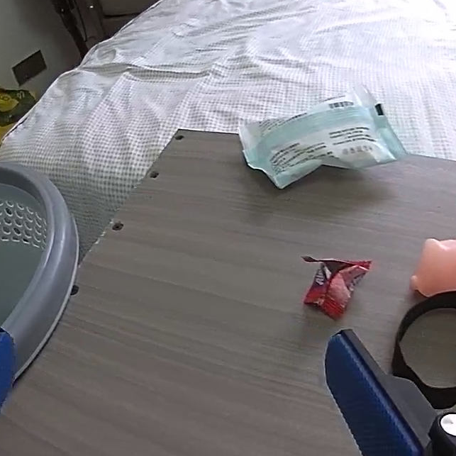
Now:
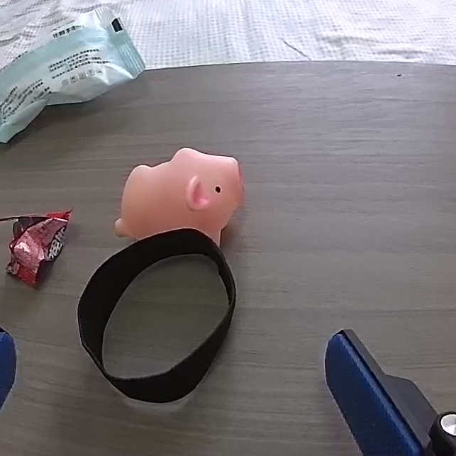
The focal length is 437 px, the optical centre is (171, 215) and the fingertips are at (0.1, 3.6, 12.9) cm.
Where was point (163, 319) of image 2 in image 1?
[433, 352]
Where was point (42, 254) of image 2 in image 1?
[348, 293]
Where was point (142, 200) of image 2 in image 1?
[437, 265]
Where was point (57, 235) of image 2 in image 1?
[354, 279]
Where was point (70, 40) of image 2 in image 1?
[345, 114]
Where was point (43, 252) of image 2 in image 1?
[348, 291]
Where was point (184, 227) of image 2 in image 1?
out of view
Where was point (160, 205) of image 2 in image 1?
[451, 271]
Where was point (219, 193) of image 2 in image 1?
out of view
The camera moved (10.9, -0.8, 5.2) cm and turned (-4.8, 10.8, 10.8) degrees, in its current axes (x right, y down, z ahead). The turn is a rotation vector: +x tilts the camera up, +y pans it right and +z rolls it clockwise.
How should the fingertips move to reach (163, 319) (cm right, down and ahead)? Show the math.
Match in image 1: (433, 352)
Lens distortion: too large to triangulate
Depth: about 15.8 cm
Right of the camera = (x - centre x) * depth / focal length = (163 - 171) * 15.8 / 437 = -0.3 cm
Down from the camera = (y - centre y) * depth / focal length = (319 - 215) * 15.8 / 437 = 3.8 cm
Offset = (right, down, depth) - fingertips = (-0.3, 3.8, 15.8) - (0.1, 3.6, 12.9) = (-0.4, 0.2, 2.9) cm
Between the fingers? no
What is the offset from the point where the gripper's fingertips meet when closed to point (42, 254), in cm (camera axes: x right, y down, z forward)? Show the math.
Match in image 1: (348, 293)
Lens distortion: too large to triangulate
Depth: about 17.6 cm
Right of the camera: about -5.4 cm
Down from the camera: about 1.6 cm
Offset = (right, down, depth) - fingertips = (-5.4, 1.6, 17.6) - (0.1, 3.6, 12.9) = (-5.5, -2.0, 4.7) cm
Between the fingers? no
